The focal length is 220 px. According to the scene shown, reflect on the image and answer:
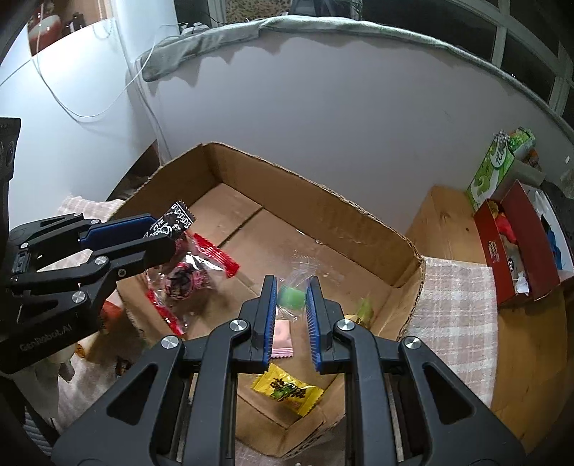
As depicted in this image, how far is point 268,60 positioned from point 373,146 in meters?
0.36

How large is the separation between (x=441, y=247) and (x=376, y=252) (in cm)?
47.3

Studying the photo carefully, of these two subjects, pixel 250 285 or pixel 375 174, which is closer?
pixel 250 285

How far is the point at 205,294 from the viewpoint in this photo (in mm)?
182

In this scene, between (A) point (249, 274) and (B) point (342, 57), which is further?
(B) point (342, 57)

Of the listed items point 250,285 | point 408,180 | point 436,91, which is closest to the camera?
point 250,285

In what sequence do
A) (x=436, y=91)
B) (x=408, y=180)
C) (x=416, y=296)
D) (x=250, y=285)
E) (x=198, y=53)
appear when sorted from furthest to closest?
(x=408, y=180) → (x=198, y=53) → (x=436, y=91) → (x=250, y=285) → (x=416, y=296)

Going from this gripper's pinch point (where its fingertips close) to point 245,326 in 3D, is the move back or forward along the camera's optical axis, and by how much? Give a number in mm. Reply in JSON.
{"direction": "back", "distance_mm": 52}

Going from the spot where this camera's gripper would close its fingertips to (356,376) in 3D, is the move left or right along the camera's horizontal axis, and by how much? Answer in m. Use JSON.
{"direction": "right", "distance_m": 0.019}

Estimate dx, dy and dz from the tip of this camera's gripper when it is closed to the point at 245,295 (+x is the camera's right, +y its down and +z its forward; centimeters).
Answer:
(-3.9, 2.5, 5.7)

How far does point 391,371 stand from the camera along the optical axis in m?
0.06

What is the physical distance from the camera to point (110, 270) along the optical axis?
0.08m

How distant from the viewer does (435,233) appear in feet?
1.78

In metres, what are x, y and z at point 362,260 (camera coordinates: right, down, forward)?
(0.066, 0.030, 0.186)

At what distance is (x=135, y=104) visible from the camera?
509mm

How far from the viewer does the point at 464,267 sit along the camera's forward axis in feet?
0.60

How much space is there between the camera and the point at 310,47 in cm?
37.3

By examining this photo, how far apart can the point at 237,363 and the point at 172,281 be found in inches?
5.11

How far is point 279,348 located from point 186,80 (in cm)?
66.4

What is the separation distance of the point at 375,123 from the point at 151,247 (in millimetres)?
560

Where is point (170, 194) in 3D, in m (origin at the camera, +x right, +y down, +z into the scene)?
(-0.135, -0.037, 0.228)

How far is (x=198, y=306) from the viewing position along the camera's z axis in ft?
0.58

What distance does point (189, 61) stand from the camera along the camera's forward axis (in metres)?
0.43

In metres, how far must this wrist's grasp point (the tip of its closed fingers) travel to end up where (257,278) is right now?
0.07

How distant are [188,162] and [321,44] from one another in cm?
40.0

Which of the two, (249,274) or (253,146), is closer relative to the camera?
(249,274)

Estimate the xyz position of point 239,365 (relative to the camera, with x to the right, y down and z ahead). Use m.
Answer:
(-0.017, 0.049, 0.065)
